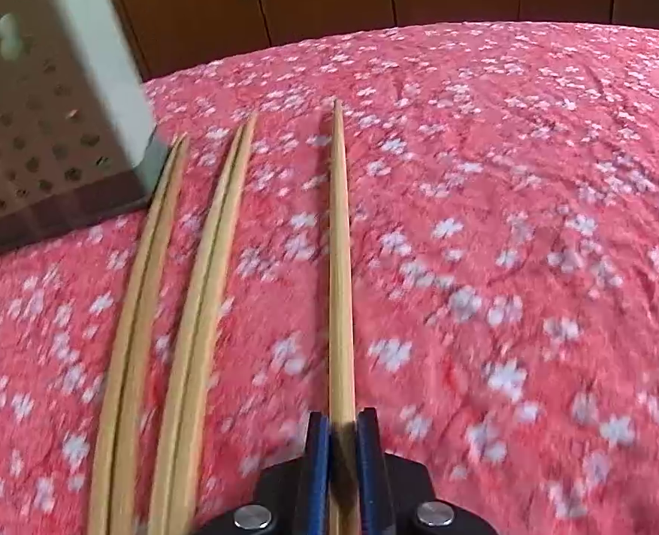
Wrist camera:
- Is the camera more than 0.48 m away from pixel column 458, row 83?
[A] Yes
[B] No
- B
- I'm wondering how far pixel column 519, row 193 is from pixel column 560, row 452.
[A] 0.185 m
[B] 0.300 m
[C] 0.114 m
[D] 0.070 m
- C
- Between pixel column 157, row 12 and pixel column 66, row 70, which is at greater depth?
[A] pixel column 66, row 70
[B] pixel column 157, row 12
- B
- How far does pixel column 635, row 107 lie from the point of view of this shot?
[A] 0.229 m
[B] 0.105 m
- A
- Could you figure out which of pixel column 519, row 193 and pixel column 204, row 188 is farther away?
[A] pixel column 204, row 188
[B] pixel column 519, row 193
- A
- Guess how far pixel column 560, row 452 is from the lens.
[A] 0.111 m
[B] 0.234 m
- A
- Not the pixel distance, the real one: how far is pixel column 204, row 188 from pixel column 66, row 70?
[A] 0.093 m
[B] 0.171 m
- A
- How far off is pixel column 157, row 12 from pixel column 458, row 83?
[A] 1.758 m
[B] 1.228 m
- B
